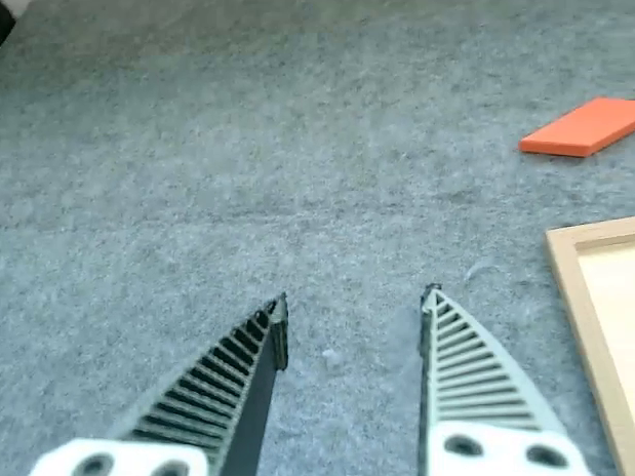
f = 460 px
Tell me whether the spot at (x=253, y=136) is closer to the camera than the spot at (x=621, y=165).
(a) No
(b) Yes

a

Tell me whether the spot at (x=480, y=110) is closer to the camera than the spot at (x=440, y=329).
(a) Yes
(b) No

b

Tell me whether the spot at (x=254, y=377) is closer to the camera than the spot at (x=617, y=206).
(a) No
(b) Yes

b

